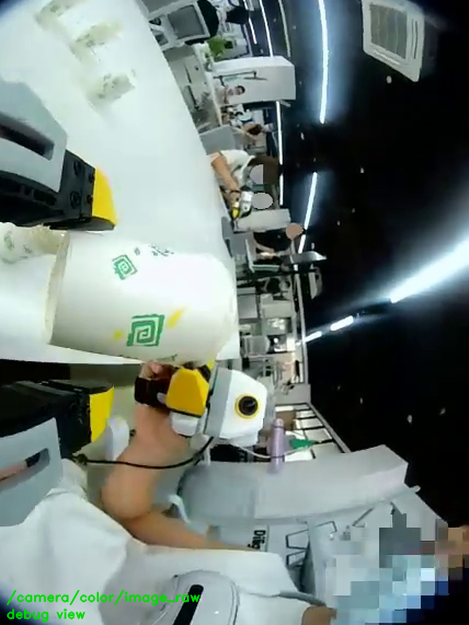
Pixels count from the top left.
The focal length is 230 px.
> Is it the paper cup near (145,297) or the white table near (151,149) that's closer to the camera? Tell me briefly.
the paper cup
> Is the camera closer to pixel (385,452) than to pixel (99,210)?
nope
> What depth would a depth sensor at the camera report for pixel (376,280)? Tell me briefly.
Close to 2.888 meters.
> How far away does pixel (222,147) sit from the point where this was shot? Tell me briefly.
Roughly 1.533 meters.
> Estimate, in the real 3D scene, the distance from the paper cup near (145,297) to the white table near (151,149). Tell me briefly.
That's roughly 0.596 meters.
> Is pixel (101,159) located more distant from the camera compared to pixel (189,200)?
nope
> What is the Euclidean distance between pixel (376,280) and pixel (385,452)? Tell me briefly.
Just about 2.326 meters.
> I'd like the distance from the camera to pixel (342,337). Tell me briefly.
Pixel (342,337) sits about 4.355 meters away.
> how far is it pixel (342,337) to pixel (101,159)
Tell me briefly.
Approximately 4.799 meters.
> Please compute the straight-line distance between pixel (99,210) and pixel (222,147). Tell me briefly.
roughly 1.944 meters
